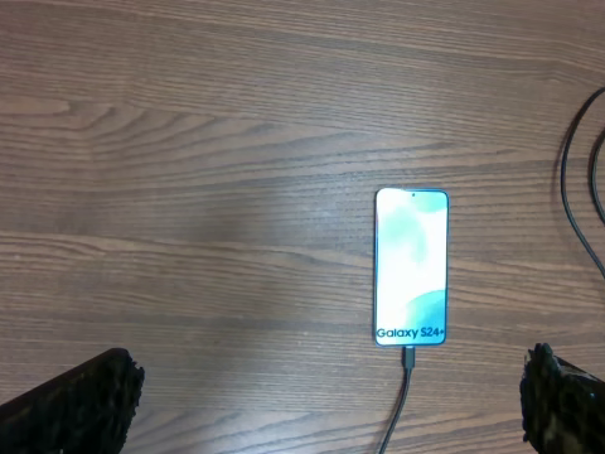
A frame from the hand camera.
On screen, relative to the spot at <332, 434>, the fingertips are higher.
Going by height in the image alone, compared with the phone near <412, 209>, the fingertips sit lower.
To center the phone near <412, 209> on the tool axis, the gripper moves 7.7 centimetres to the right and 9.4 centimetres down.
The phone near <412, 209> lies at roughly 41.5 centimetres from the camera.
